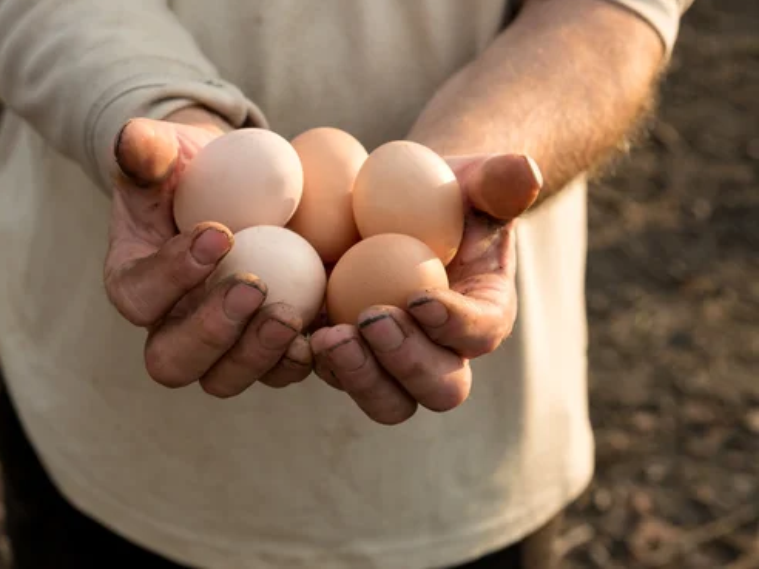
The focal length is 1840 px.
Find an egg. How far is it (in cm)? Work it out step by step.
Position in the image: (327, 190)
Endpoints: (327, 262), (329, 128)
Span in pixels = sqrt((329 - 327)**2 + (262 - 128)**2) = 134 px
True span ~ 5.5 cm
Depth = focal length * true span / span in pixels = 1840 * 5.5 / 134 = 75.5 cm
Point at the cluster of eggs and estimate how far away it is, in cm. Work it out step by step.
Position in the image: (326, 218)
Endpoints: (178, 190), (458, 242)
Span in pixels = sqrt((458 - 178)**2 + (242 - 190)**2) = 285 px
True span ~ 11.2 cm
Depth = focal length * true span / span in pixels = 1840 * 11.2 / 285 = 72.3 cm
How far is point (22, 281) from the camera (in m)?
0.852
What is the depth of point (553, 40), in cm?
77.6
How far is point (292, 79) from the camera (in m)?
0.779
